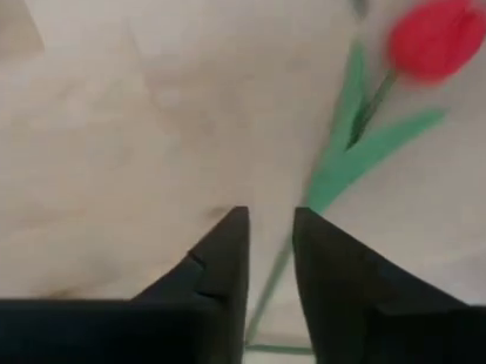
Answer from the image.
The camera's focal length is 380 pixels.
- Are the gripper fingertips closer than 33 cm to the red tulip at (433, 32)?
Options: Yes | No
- Yes
